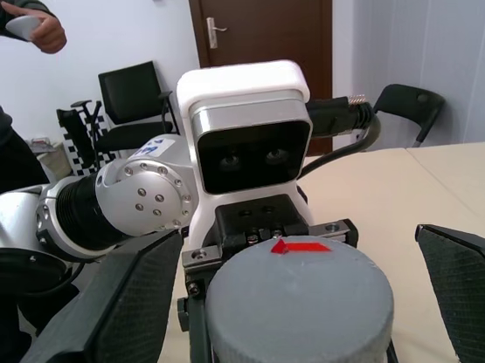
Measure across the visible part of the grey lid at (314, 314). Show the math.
Real span ≈ 4.8 cm
Opposite edges: (207, 314), (392, 314)
Span in the image = 392 − 207 = 185 px
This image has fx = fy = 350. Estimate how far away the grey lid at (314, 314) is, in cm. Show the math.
Distance from the camera = focal length × real span / span in the image = 350 × 4.8 / 185 = 9.1 cm
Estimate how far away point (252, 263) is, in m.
0.10
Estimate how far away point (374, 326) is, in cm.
8.5
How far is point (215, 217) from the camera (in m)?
0.17
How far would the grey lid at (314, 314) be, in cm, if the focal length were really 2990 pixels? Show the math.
Distance from the camera = focal length × real span / span in the image = 2990 × 4.8 / 185 = 77.6 cm
